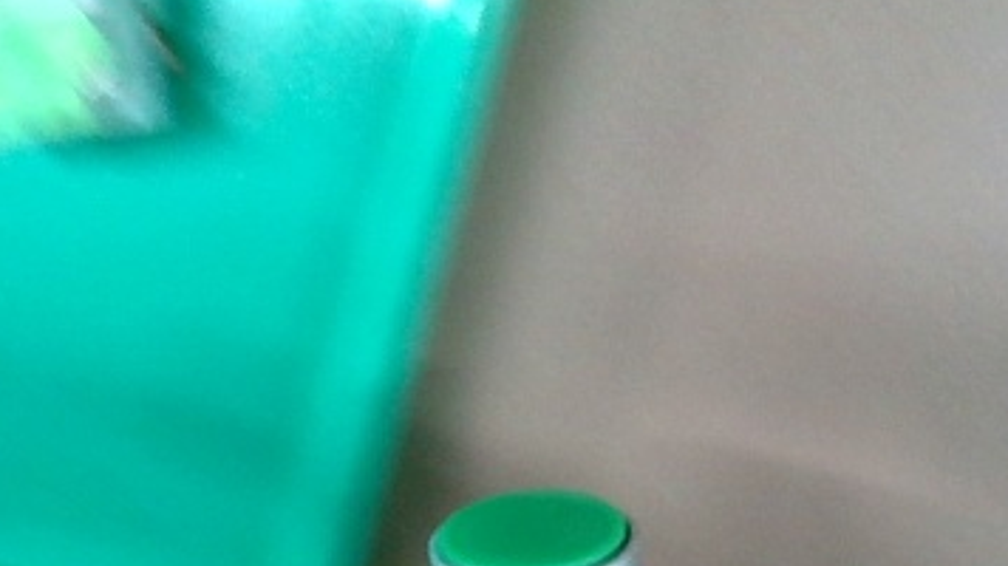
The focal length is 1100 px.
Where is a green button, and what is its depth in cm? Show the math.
Pixel: (525, 539)
Endpoints: (434, 537), (627, 537)
Size in the image = 627 − 434 = 193 px
Real size ≈ 2.5 cm
Distance from the camera = focal length × real size ÷ size in the image = 1100 × 2.5 ÷ 193 = 14.2 cm
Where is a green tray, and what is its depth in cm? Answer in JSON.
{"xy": [52, 411], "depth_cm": 23.6}
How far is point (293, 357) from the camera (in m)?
0.23
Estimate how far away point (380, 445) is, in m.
0.22
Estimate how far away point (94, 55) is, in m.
0.20
